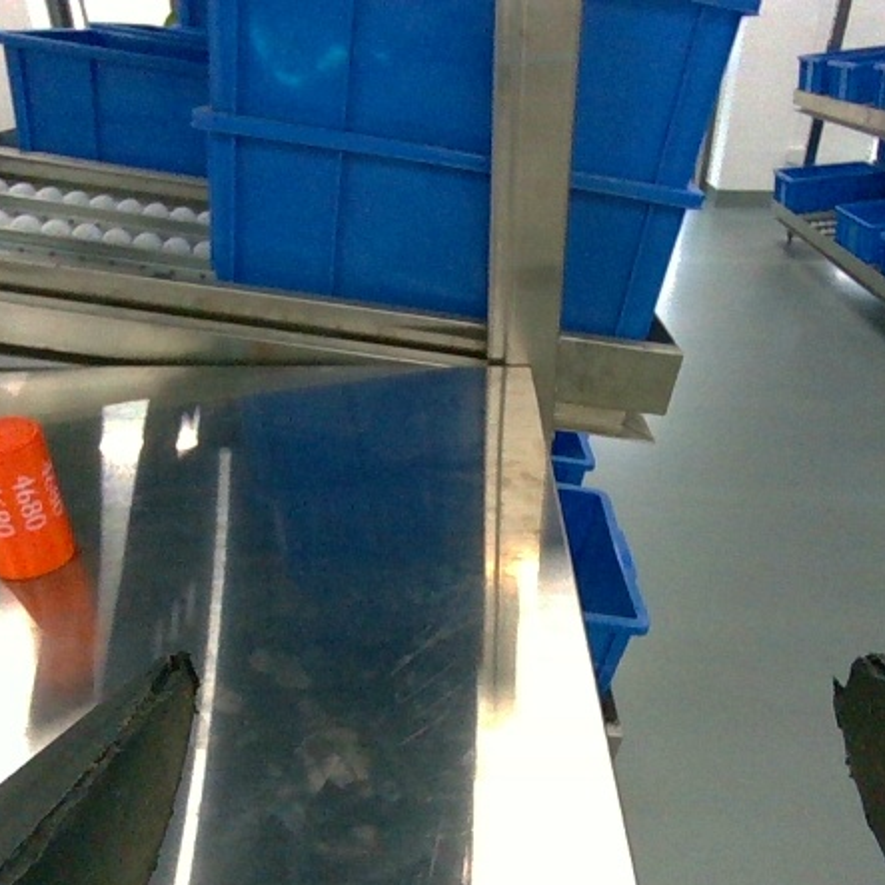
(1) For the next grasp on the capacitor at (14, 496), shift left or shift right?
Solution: Left
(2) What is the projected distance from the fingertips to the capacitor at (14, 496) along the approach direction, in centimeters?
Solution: 29.7 cm
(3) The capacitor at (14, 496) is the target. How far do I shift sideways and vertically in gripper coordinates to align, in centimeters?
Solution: Left: 24.5 cm and down: 14.7 cm
